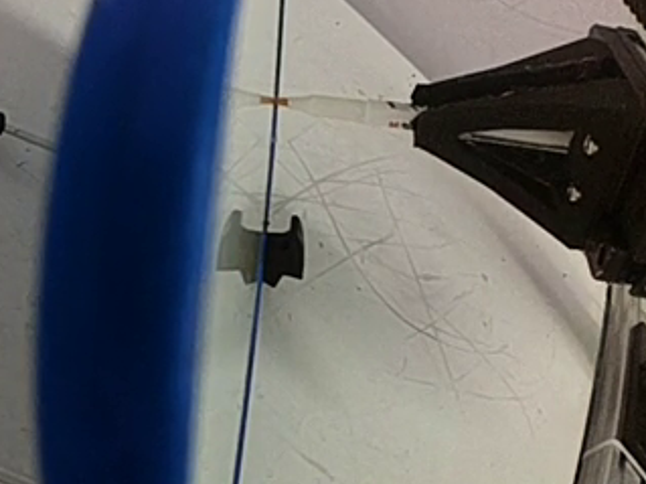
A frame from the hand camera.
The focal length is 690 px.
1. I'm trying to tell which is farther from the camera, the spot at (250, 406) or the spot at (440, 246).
the spot at (440, 246)
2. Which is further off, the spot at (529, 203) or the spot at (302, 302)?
the spot at (302, 302)
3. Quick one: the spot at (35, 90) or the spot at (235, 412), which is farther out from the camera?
the spot at (35, 90)
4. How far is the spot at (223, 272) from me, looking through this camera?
roughly 325 mm
